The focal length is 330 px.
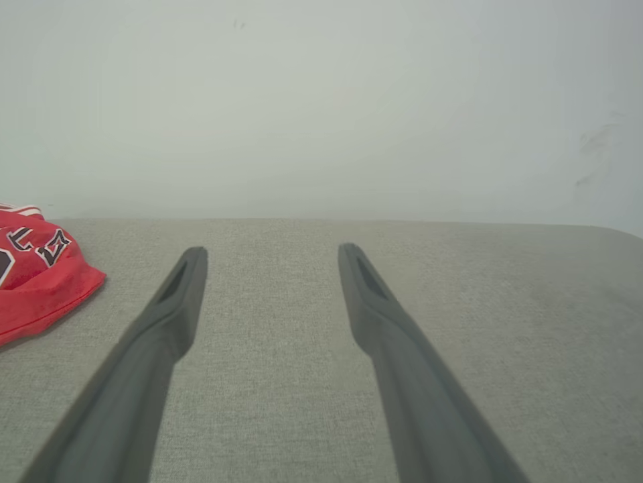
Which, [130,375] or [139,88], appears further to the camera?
[139,88]

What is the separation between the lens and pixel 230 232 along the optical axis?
1.406ft

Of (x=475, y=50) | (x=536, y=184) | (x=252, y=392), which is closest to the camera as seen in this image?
(x=252, y=392)

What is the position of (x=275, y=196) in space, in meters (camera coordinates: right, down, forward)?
(-0.092, -0.088, 0.644)

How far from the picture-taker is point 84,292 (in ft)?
0.912

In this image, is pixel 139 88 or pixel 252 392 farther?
pixel 139 88

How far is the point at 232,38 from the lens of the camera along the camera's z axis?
0.498m

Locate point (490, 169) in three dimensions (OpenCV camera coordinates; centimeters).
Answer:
(34.4, -14.8, 69.9)

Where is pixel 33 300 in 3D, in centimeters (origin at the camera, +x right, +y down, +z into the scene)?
(-23.2, 4.9, 23.9)

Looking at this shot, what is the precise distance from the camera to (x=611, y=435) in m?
0.246

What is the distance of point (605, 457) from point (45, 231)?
509 millimetres

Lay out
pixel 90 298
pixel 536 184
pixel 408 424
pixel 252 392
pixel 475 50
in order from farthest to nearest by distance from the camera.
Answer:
pixel 536 184, pixel 475 50, pixel 90 298, pixel 252 392, pixel 408 424

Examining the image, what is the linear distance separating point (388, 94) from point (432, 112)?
0.094 meters

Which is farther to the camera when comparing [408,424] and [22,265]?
[22,265]

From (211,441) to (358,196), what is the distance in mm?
539

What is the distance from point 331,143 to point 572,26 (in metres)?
0.471

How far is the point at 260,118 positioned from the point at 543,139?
56.7 cm

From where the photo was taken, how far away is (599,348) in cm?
31.8

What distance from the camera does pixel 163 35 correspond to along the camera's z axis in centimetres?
47.7

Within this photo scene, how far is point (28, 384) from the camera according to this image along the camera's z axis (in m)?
0.213

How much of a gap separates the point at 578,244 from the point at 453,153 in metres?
0.265

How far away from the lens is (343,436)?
0.221m

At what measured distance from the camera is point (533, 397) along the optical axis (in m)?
0.265
